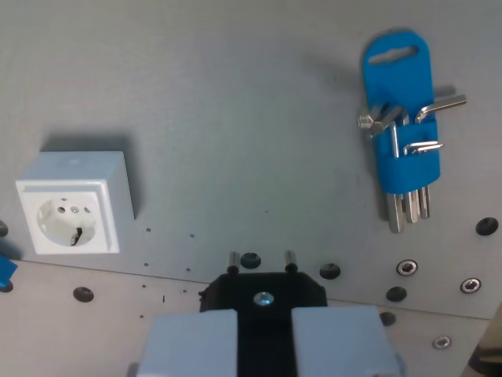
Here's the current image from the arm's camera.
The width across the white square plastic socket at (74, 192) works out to seven centimetres.
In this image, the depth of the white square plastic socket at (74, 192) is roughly thirty-two centimetres.
